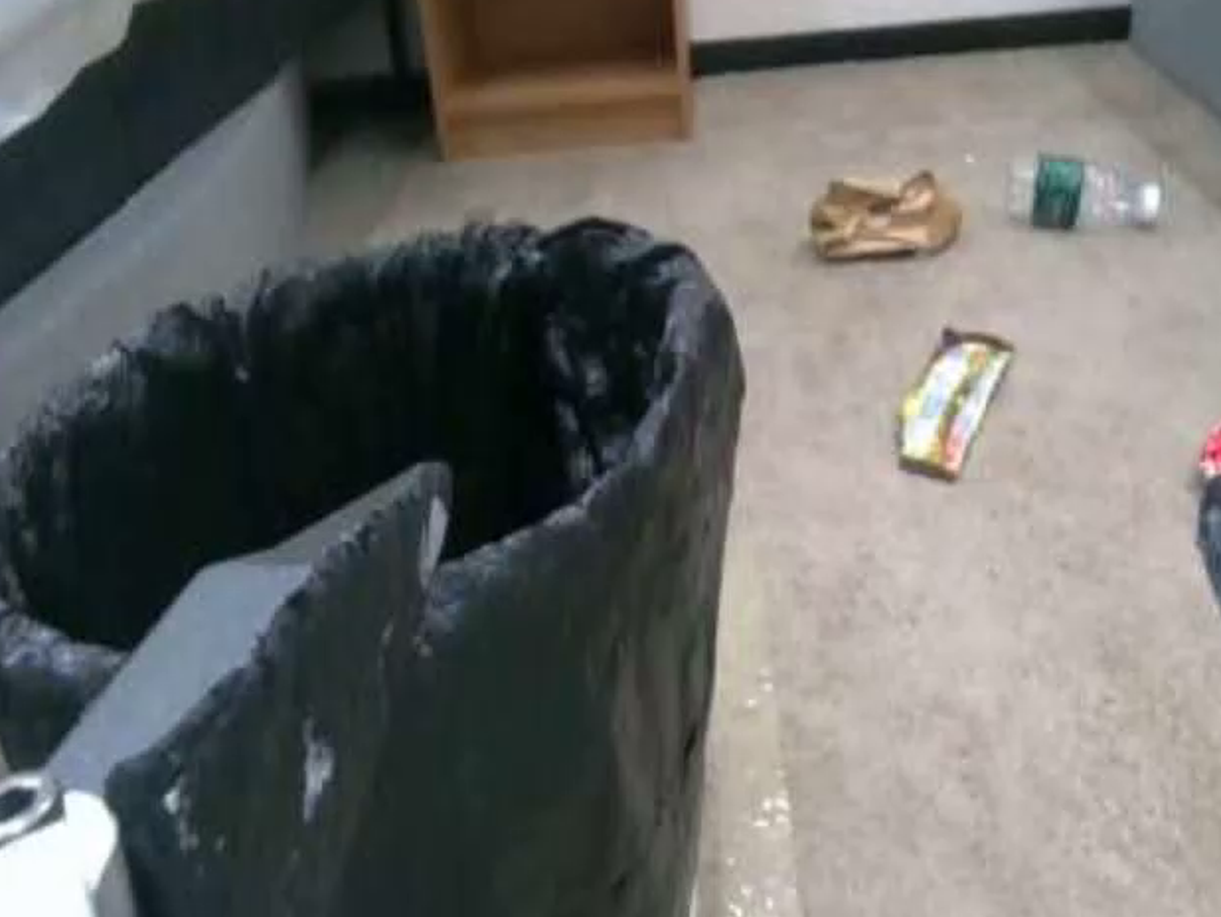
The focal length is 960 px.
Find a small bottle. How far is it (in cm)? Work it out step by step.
Pixel: (1061, 194)
Edges: (1008, 187), (1161, 204)
Size in the image = √((1161 - 1008)² + (204 - 187)²) = 154 px
Actual size ≈ 17.7 cm
Distance from the camera = focal length × actual size / size in the image = 960 × 17.7 / 154 = 110.3 cm
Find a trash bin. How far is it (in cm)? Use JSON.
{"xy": [409, 842], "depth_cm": 26.1}
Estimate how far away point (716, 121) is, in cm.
156.1
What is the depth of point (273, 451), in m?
0.431
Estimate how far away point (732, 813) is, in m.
0.571
